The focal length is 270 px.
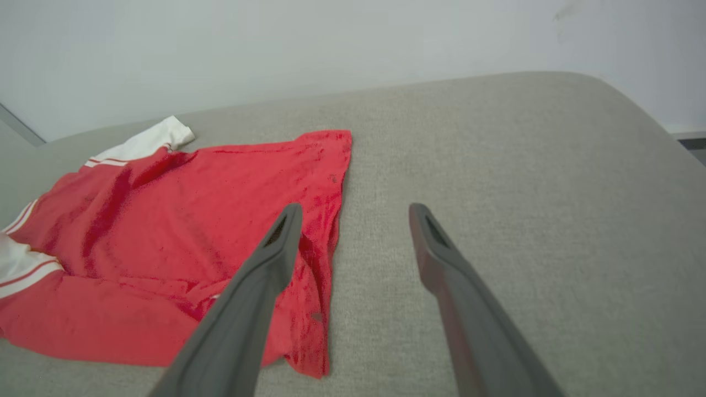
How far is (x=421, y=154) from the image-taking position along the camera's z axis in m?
0.284

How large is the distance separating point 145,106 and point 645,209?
93.5 cm

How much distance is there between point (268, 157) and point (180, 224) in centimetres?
11.7

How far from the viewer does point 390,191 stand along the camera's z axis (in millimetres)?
255

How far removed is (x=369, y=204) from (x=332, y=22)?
432 mm

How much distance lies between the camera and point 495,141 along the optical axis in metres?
0.281

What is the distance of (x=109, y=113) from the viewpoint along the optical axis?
0.704m

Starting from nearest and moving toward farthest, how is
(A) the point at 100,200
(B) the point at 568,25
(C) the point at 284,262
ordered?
(C) the point at 284,262 → (A) the point at 100,200 → (B) the point at 568,25

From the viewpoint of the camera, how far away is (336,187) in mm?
260

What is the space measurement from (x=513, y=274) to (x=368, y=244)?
0.355ft

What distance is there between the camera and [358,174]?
0.277 metres

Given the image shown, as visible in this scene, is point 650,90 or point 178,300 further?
point 650,90

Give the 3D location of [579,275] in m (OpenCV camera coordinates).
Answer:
(0.160, 0.056, 0.184)

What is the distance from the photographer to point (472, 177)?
0.252 m

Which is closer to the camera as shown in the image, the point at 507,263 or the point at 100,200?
the point at 507,263

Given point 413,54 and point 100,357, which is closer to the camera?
point 100,357

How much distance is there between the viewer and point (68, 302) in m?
0.227

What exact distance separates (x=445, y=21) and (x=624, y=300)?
0.509m

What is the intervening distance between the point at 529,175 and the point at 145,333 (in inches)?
13.71

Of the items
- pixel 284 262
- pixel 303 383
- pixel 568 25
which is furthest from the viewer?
pixel 568 25

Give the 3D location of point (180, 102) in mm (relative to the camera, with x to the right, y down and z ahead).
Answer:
(-426, -233, 661)

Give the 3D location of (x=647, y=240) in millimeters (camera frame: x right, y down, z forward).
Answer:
(223, 34, 192)

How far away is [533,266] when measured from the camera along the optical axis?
7.59 inches
